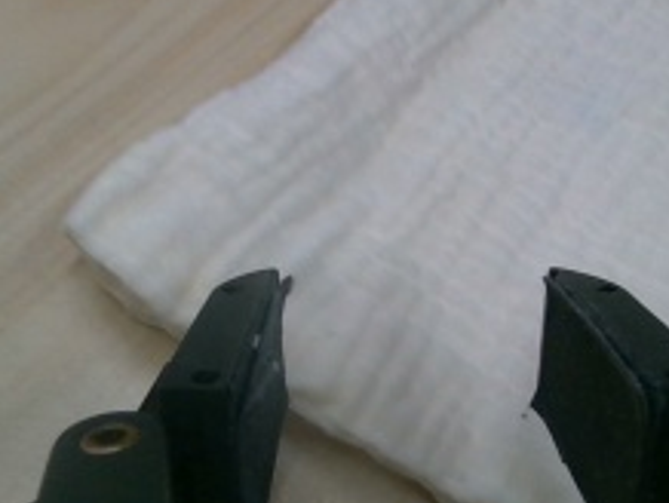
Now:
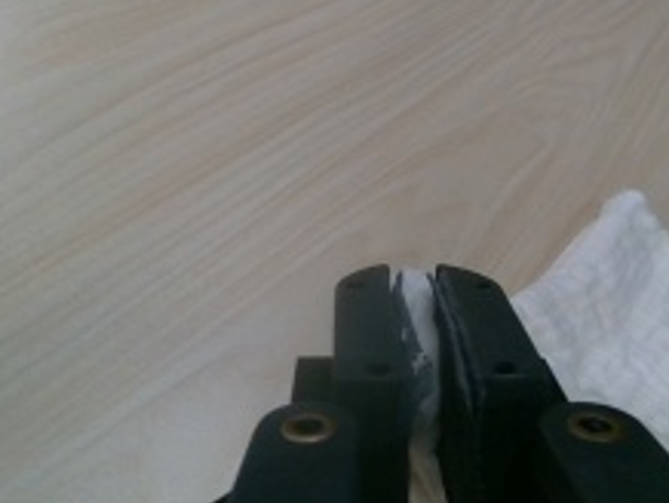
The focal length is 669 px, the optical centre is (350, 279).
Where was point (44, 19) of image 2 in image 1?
out of view
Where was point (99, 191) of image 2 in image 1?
out of view
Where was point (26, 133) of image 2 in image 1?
out of view
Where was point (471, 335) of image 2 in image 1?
on the gripper
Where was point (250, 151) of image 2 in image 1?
out of view
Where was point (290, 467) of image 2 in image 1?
on the gripper
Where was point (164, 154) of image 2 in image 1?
out of view
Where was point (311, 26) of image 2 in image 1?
out of view
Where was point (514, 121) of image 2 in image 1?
out of view
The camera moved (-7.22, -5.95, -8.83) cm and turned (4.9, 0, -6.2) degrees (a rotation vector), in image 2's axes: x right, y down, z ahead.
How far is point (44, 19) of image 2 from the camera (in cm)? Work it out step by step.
In image 1: out of view, so can't triangulate
Depth ≈ 28.9 cm
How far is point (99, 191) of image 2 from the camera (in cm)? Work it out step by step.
In image 1: out of view, so can't triangulate
Depth ≈ 24.8 cm
